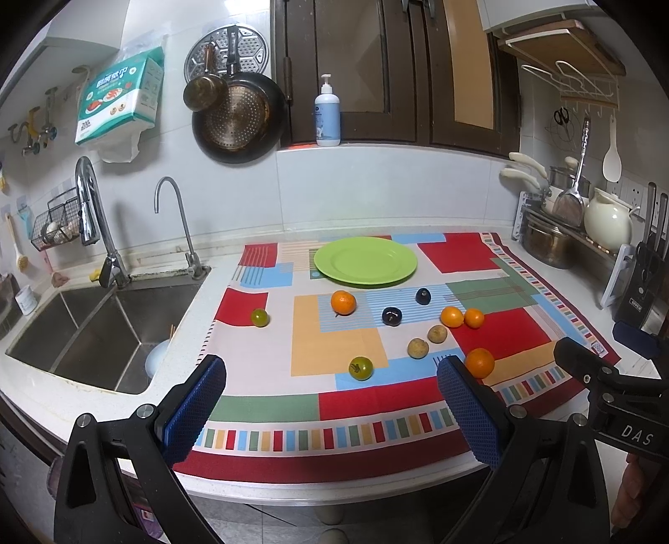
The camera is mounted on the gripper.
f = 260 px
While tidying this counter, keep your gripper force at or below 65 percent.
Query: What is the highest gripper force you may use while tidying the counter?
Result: The highest gripper force allowed is 65 percent.
Query: What's the 3D distance the green plate at (366, 261) to the soap bottle at (328, 113), in cm?
Result: 35.6 centimetres.
Query: How far is point (337, 346) to the patchwork cloth at (473, 253), in cm?
Result: 45.4 centimetres.
Query: Find the distance between point (500, 248) and the camera. [cm]
Result: 60.8 centimetres.
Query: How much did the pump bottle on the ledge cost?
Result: Can't tell from the photo.
Query: Say the depth of the soap bottle at (328, 113). [cm]
Result: 49.4 centimetres.
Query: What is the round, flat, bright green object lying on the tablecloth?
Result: It is a plate.
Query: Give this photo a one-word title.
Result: Kitchen
